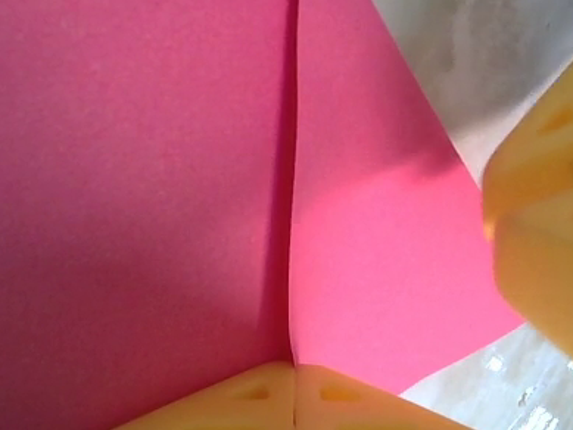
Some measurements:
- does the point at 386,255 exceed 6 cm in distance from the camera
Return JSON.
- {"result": true}
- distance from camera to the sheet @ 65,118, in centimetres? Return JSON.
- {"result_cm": 5.7}
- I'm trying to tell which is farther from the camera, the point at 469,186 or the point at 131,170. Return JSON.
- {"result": "point at 469,186"}
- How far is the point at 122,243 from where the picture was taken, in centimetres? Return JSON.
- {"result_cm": 6.7}
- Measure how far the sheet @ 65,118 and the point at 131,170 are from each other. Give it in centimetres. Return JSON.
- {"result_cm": 1.0}
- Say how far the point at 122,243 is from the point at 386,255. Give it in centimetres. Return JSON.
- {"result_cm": 5.2}
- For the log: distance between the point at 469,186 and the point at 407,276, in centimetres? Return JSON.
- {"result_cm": 2.2}
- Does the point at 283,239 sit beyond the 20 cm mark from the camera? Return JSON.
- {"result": false}
